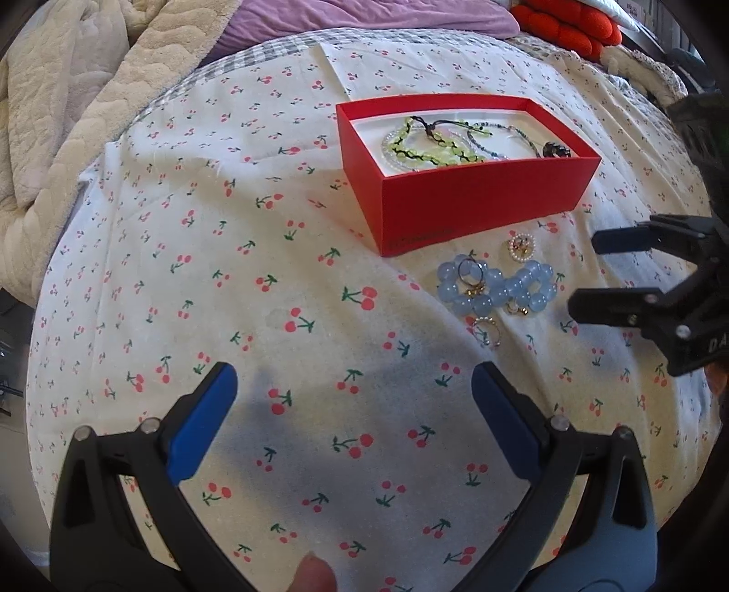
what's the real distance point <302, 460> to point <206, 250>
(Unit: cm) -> 14.3cm.
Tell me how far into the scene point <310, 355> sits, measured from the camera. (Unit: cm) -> 13.6cm.
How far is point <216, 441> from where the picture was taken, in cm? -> 11.8cm.
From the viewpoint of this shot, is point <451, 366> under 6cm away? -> No.
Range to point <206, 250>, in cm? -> 17.2cm.
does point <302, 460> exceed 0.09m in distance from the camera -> Yes.
